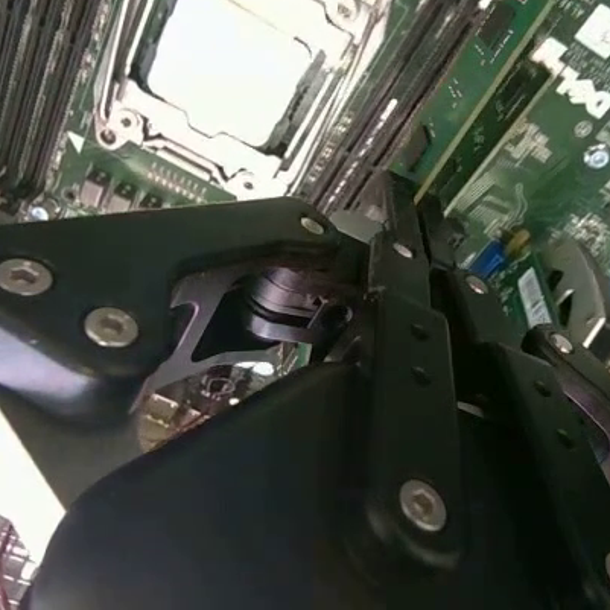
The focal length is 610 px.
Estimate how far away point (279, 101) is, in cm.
19.6
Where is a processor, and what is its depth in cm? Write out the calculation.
Location: (228, 61)
Edge pixels: (161, 33), (287, 107)
Apparent size = √((287 − 161)² + (107 − 33)²) = 146 px
Physical size ≈ 4.5 cm
Depth = focal length × physical size ÷ apparent size = 610 × 4.5 ÷ 146 = 18.8 cm
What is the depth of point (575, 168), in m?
0.21
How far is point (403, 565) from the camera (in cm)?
6.0
